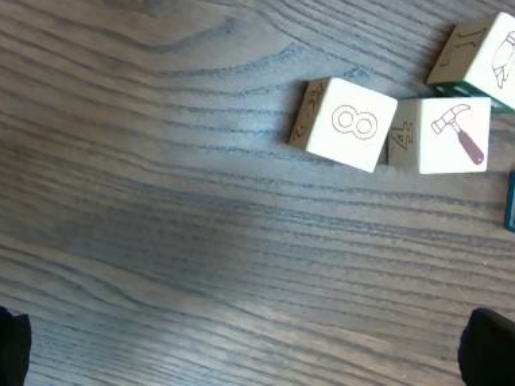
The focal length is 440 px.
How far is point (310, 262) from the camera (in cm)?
20.7
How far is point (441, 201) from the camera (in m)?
0.210
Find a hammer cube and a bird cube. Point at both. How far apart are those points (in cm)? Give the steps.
Hammer cube: at (438, 131), depth ~ 17.3 cm
Bird cube: at (496, 54), depth ~ 17.1 cm
Gap across the image ~ 3.8 cm
Depth gap = 17.3 - 17.1 = 0.2 cm
Distance = sqrt(gap across the image**2 + depth gap**2) = sqrt(3.8**2 + 0.2**2) = 3.8 cm
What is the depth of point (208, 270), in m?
0.202
